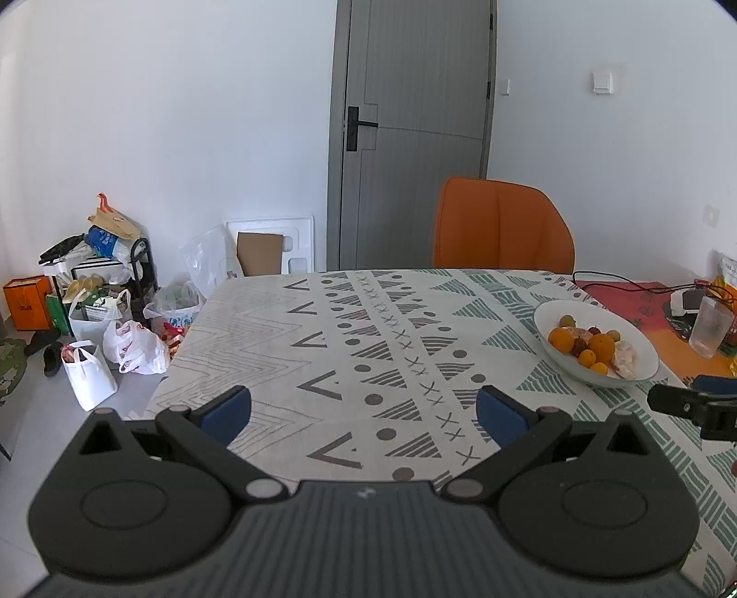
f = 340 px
[request] Compared with the surface at 248,50, is the surface at 429,80 farther from the camera? Write 1 for yes and 0 for no.
[reply] 1
[request] depth check: the surface at 286,35 vs the surface at 538,342, which is farther
[reply] Between the surface at 286,35 and the surface at 538,342, the object deeper in the scene is the surface at 286,35.
[request] For the surface at 345,222 and the surface at 527,179, which is farther from the camera?
[reply] Measured from the camera, the farther of the surface at 345,222 and the surface at 527,179 is the surface at 345,222.
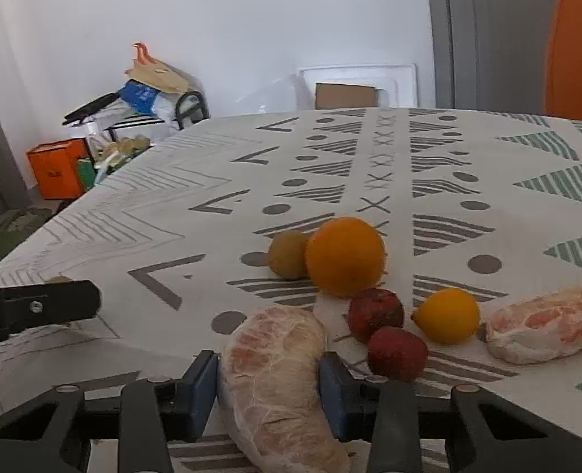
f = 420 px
[request] Compared with the surface at 328,45, is the surface at 512,170 farther from the camera? Write 1 for yes and 0 for no.
[reply] 0
[request] depth check: the surface at 545,328 vs the surface at 200,273, which is farther
[reply] Between the surface at 545,328 and the surface at 200,273, the object deeper in the scene is the surface at 200,273.
[request] For the surface at 471,364 and the surface at 205,183, which is farther from the camera?
[reply] Measured from the camera, the farther of the surface at 471,364 and the surface at 205,183 is the surface at 205,183.
